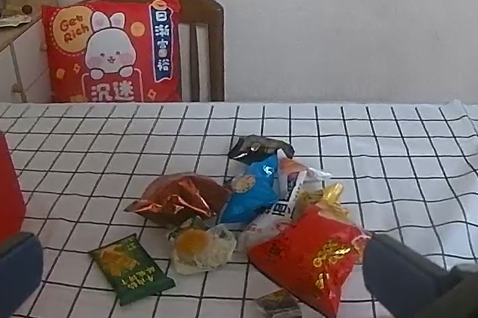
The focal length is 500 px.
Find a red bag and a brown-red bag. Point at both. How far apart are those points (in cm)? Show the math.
Red bag: pixel (312, 254), depth ≈ 39.1 cm
Brown-red bag: pixel (179, 197), depth ≈ 48.0 cm
Offset in the image plane ≈ 11.9 cm
Depth offset = 48.0 − 39.1 = 8.9 cm
Total distance = √(offset in the image plane² + depth offset²) = √(11.9² + 8.9²) = 14.9 cm
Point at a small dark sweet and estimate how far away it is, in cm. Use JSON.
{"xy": [278, 308], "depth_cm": 37.2}
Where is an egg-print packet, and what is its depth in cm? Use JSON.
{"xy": [203, 246], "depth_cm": 43.9}
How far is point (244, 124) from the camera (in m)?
0.69
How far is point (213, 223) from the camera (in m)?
0.49
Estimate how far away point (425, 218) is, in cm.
48.3
